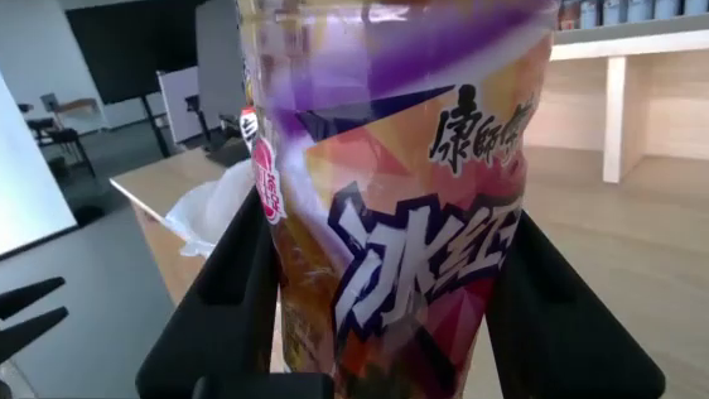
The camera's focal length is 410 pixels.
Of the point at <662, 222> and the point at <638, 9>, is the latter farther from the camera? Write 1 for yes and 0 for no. 1
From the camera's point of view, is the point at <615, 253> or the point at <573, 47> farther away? the point at <573, 47>
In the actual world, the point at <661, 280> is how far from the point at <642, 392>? about 34.8 cm
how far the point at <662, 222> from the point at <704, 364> about 17.4 cm
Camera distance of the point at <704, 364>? about 27.3 cm
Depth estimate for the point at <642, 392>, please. about 6.6 cm
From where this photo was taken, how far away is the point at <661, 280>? about 34.3 cm
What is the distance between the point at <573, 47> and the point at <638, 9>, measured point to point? about 154.7 cm
